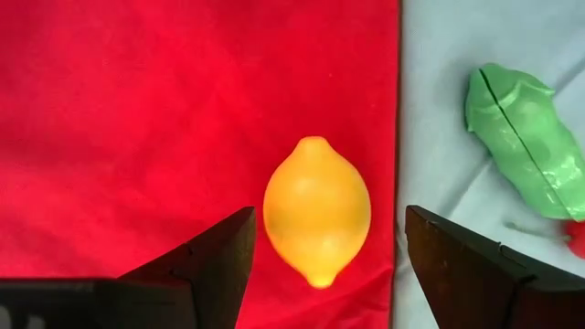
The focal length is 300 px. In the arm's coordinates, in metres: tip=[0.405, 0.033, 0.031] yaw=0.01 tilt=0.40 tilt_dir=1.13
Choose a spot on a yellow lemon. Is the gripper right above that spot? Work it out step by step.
Yellow lemon: pixel (318, 210)
Going straight down, the gripper lands at: (322, 219)
Offset right in the picture: about -0.002 m
Offset up in the picture: about 0.004 m
Picture right, in the arm's axes = (cos(yaw), sin(yaw)) = (cos(0.01), sin(0.01)) = (1.000, 0.010)
Picture up, in the arm's axes = (-sin(yaw), cos(yaw)) = (-0.010, 1.000)
Move = offset right * picture right + offset up * picture up = -0.002 * (1.000, 0.010) + 0.004 * (-0.010, 1.000) = (-0.002, 0.004) m
New position = tip + move = (0.405, 0.033) + (-0.002, 0.004) = (0.403, 0.037) m
Length of the move = sqrt((-0.002)^2 + 0.004^2) = 0.004 m
Lined up (within 0.02 m)? 0.004 < 0.02, so yes
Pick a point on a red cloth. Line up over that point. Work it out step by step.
Red cloth: pixel (137, 109)
Going straight down, the gripper lands at: (322, 219)
Offset right in the picture: about -0.073 m
Offset up in the picture: about 0.045 m
Picture right, in the arm's axes = (cos(yaw), sin(yaw)) = (cos(0.01), sin(0.01)) = (1.000, 0.010)
Picture up, in the arm's axes = (-sin(yaw), cos(yaw)) = (-0.010, 1.000)
Move = offset right * picture right + offset up * picture up = -0.073 * (1.000, 0.010) + 0.045 * (-0.010, 1.000) = (-0.073, 0.044) m
New position = tip + move = (0.405, 0.033) + (-0.073, 0.044) = (0.332, 0.077) m
Length of the move = sqrt((-0.073)^2 + 0.044^2) = 0.085 m
Lined up already (within 0.02 m)? 0.085 >= 0.02, so no
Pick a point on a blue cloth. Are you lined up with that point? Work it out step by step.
Blue cloth: pixel (439, 55)
Going straight down, the gripper lands at: (322, 219)
Offset right in the picture: about 0.067 m
Offset up in the picture: about 0.074 m
Picture right, in the arm's axes = (cos(yaw), sin(yaw)) = (cos(0.01), sin(0.01)) = (1.000, 0.010)
Picture up, in the arm's axes = (-sin(yaw), cos(yaw)) = (-0.010, 1.000)
Move = offset right * picture right + offset up * picture up = 0.067 * (1.000, 0.010) + 0.074 * (-0.010, 1.000) = (0.066, 0.075) m
New position = tip + move = (0.405, 0.033) + (0.066, 0.075) = (0.471, 0.108) m
Length of the move = sqrt(0.066^2 + 0.075^2) = 0.100 m
Lined up (within 0.02 m)? 0.100 >= 0.02, so no
